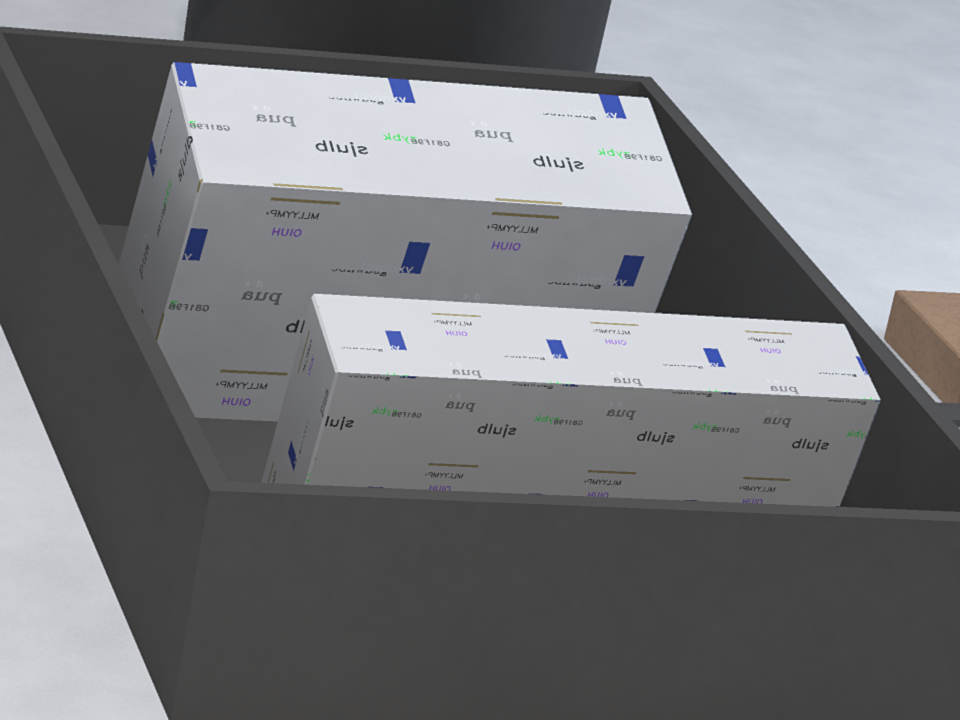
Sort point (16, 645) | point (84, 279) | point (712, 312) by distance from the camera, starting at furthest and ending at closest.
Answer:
point (712, 312) > point (84, 279) > point (16, 645)

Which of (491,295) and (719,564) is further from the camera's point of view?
(491,295)

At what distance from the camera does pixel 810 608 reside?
1.227m

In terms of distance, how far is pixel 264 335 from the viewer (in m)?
1.357

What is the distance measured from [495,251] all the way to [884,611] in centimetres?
20.0

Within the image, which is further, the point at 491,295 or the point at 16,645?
the point at 491,295

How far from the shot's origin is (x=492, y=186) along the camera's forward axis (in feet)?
4.407

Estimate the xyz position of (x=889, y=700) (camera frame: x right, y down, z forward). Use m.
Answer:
(0.125, 0.104, 1.249)

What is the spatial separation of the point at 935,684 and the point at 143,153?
411 millimetres

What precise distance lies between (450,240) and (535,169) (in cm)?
3.8

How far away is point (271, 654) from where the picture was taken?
1181 mm

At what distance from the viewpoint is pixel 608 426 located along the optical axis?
1.243 metres

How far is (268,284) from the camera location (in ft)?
4.402

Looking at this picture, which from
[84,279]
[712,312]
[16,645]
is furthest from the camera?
[712,312]

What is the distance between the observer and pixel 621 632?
1.212m

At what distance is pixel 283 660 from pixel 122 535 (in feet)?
0.289

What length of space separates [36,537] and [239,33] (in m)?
0.374

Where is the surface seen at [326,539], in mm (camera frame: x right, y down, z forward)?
(-44, 51, 1171)

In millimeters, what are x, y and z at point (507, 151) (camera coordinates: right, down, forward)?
(9, -69, 1359)

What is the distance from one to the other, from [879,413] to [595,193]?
0.118 m

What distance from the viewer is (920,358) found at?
1534 mm

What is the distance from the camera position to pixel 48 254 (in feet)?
4.464

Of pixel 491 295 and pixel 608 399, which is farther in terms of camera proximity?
pixel 491 295
